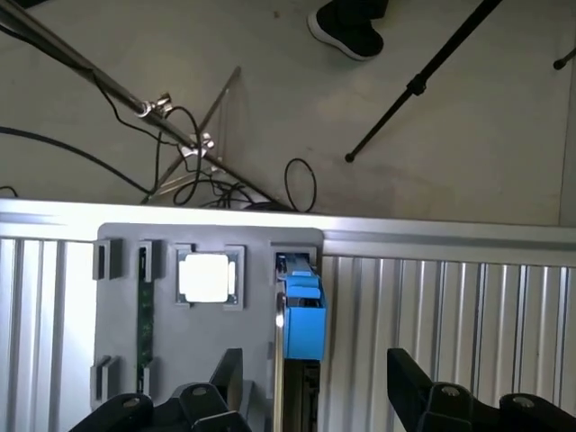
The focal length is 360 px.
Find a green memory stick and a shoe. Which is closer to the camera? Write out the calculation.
Green memory stick: pixel (143, 310), depth ≈ 31.2 cm
Shoe: pixel (348, 25), depth ≈ 113.7 cm
Comparison: 31.2 < 113.7
Closer to the camera: green memory stick
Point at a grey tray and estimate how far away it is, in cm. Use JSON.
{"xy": [179, 351], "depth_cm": 32.7}
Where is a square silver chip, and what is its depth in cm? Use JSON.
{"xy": [206, 276], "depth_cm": 31.3}
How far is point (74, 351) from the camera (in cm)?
33.1
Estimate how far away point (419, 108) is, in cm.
118.3
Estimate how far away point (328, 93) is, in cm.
117.7
